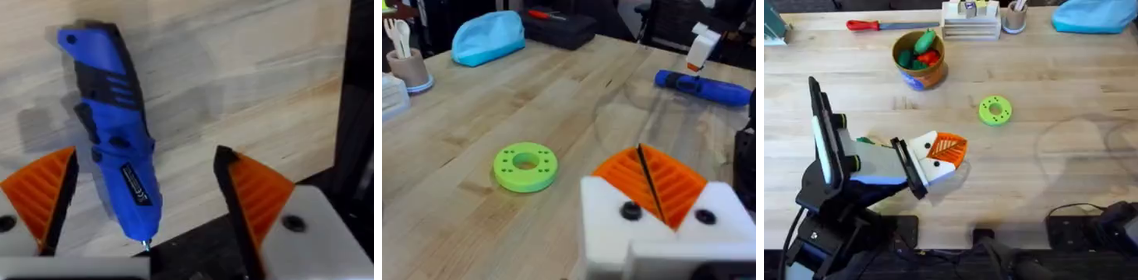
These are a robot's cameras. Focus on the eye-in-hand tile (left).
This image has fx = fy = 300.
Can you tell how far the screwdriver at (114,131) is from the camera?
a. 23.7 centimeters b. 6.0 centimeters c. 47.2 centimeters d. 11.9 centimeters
a
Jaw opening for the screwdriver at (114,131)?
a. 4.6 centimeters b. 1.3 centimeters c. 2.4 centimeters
a
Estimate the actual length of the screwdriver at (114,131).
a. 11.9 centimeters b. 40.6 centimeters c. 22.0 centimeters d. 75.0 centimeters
c
